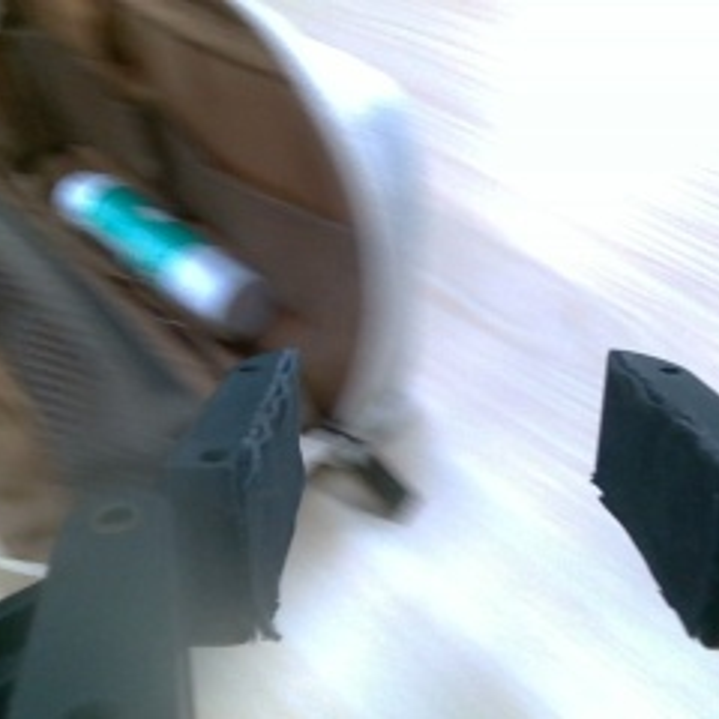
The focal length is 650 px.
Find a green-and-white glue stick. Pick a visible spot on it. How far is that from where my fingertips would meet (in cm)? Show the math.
Where the fingertips would meet: at (445, 396), depth ≈ 11.2 cm
Green-and-white glue stick: at (154, 247), depth ≈ 21.1 cm
Forward = object depth − fingertip depth = 21.1 − 11.2 = 9.9 cm
Right of the fingertips ≈ -8.7 cm
Down from the fingertips ≈ -4.3 cm
Straight-line distance = √(forward² + right² + down²) = √(9.9² + (-8.7)² + (-4.3)²) = 13.9 cm
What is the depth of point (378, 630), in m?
0.171
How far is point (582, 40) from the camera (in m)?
0.354
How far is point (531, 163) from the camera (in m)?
0.289
